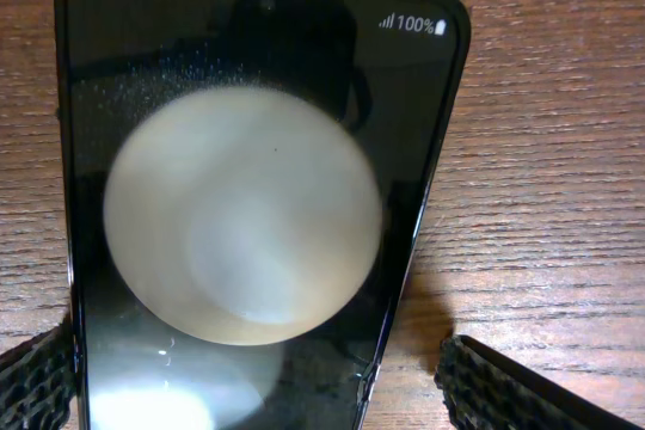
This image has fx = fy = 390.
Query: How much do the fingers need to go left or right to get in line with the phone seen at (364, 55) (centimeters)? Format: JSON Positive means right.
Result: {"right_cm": 1.9}
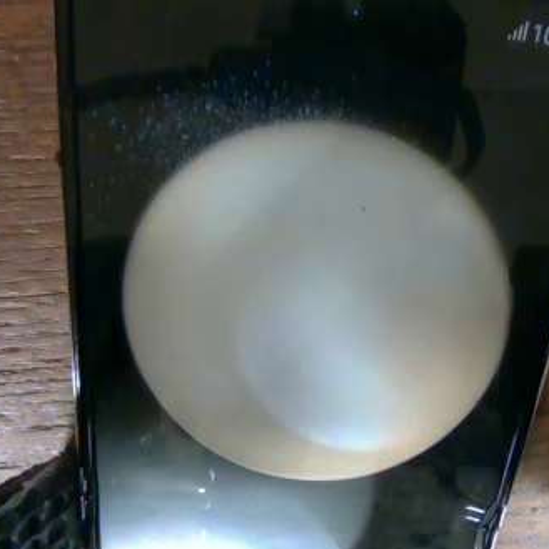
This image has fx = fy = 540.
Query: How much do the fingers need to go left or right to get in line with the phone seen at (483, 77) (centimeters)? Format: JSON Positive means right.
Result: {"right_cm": 1.9}
